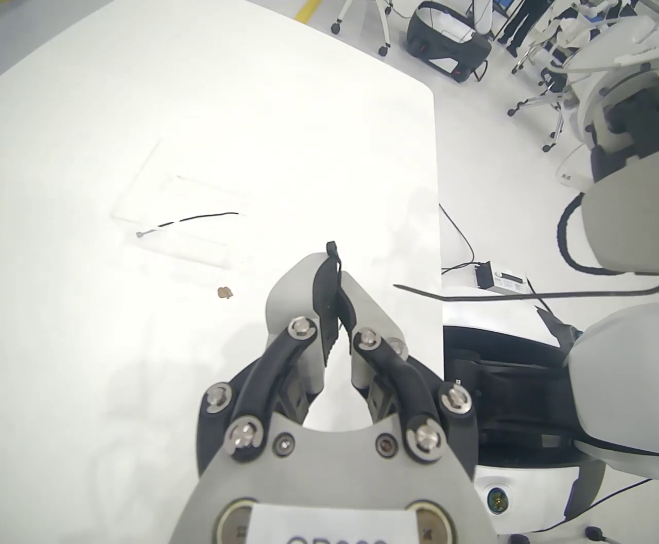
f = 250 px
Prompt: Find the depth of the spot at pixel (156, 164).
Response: 25.4 cm

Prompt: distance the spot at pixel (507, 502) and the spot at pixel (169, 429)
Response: 85.4 cm

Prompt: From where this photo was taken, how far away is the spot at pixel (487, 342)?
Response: 66.4 cm

